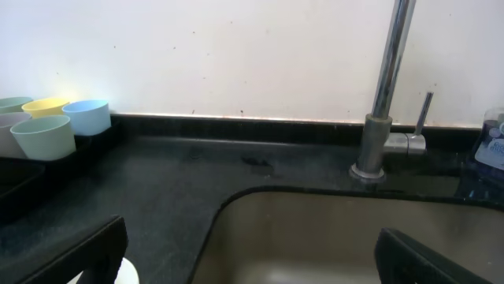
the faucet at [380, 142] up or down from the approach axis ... down
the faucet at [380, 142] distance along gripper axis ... 27 cm
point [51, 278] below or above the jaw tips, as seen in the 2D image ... below
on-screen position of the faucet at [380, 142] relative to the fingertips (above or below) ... above
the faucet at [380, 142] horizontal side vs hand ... right
